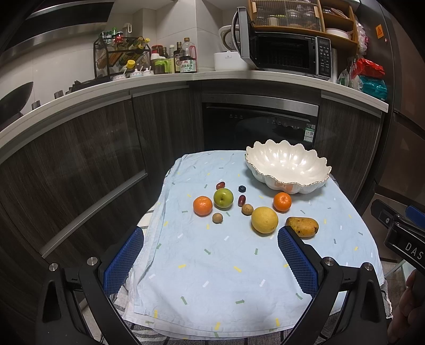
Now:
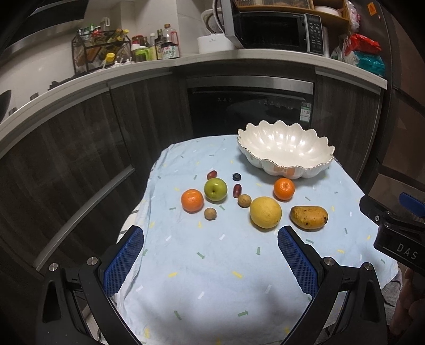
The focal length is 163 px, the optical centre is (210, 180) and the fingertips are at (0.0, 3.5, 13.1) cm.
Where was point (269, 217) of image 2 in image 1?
[267, 223]
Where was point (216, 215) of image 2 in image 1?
[222, 219]
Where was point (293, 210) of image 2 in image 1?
[288, 220]
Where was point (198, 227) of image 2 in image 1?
[206, 228]
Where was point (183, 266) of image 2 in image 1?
[191, 259]
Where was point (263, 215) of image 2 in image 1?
[262, 222]
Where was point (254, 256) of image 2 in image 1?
[252, 255]
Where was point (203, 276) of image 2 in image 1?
[208, 269]
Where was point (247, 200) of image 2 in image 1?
[249, 209]
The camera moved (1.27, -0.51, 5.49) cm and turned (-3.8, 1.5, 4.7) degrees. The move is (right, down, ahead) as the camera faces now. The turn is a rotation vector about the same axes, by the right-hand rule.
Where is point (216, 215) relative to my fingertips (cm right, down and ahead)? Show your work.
Same point in image 1: (222, 219)
Lens distortion: small
With the camera's turn undone = (222, 219) rotated by (3.8, -1.5, -4.7) degrees = (220, 207)
Parallax in y = 207 - 215 = -8 px, too small to triangulate
Depth ~ 31.3 cm
Right of the camera = (x - centre x) * depth / focal length = (216 - 210) * 31.3 / 163 = 1.2 cm
Down from the camera = (y - centre y) * depth / focal length = (215 - 180) * 31.3 / 163 = 6.7 cm
From the fingertips = (right, down, depth) - fingertips = (1.2, 6.7, 31.3) - (0.0, 3.5, 13.1) = (1.2, 3.2, 18.2) cm
Would the fingertips close on that exact spot? no
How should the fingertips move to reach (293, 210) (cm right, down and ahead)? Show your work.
Same point in image 1: (288, 220)
Lens distortion: too large to triangulate
Depth ~ 27.2 cm
Right of the camera ~ 15.4 cm
Down from the camera ~ 5.5 cm
From the fingertips = (right, down, depth) - fingertips = (15.4, 5.5, 27.2) - (0.0, 3.5, 13.1) = (15.4, 2.0, 14.1) cm
Would the fingertips close on that exact spot? no
